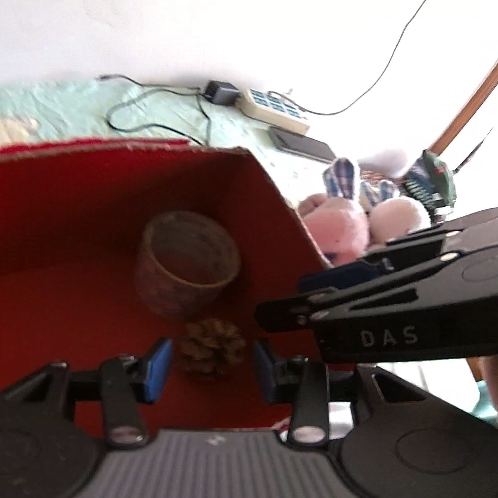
[request] Which side of the photo is the red cardboard box at [1, 225] not on, left or right?
[reply] right
[request] Say the red cardboard box at [1, 225] is blown leftward. Does it drift toward the edge or the middle of the image?
[reply] the edge
